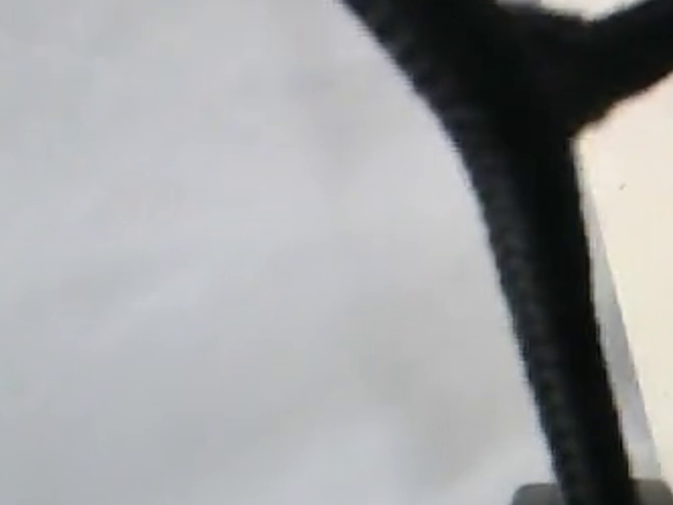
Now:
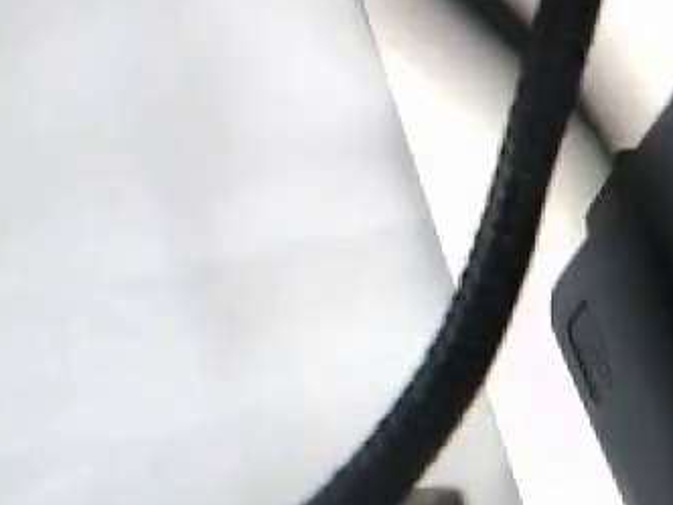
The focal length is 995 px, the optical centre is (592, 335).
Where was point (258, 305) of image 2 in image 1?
[387, 118]
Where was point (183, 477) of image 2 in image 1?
[316, 288]
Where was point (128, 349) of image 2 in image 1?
[262, 158]
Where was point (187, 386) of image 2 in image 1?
[319, 198]
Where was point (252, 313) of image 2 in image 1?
[381, 127]
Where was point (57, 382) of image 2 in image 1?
[195, 187]
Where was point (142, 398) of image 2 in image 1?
[276, 208]
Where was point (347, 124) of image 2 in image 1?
out of view
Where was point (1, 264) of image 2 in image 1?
[137, 65]
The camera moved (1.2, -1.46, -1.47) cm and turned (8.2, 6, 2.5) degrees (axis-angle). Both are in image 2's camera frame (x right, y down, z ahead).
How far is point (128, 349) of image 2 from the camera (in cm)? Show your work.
In image 1: (262, 158)
Lens distortion: small
Without the rotation = (262, 158) rotated by (-8.2, -6, -2.5) degrees = (143, 315)
Shift in y = 315 - 349 = -34 px
Pixels from centre = 315 - 335 = -20 px
Depth = (focal length · move down - pixels from centre · move ahead) / shift = (995 · (-1.46) - (-20) · (-1.47)) / (-34) = (-1452.7 - 29.4) / (-34) = -1482.1 / (-34) = 43.6 cm
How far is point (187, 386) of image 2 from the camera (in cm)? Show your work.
In image 1: (319, 198)
Lens distortion: small
Without the rotation = (319, 198) rotated by (-8.2, -6, -2.5) degrees = (203, 354)
Shift in y = 354 - 386 = -32 px
Pixels from centre = 354 - 335 = 19 px
Depth = (focal length · move down - pixels from centre · move ahead) / shift = (995 · (-1.46) - 19 · (-1.47)) / (-32) = (-1452.7 - (-27.93)) / (-32) = -1424.77 / (-32) = 44.5 cm
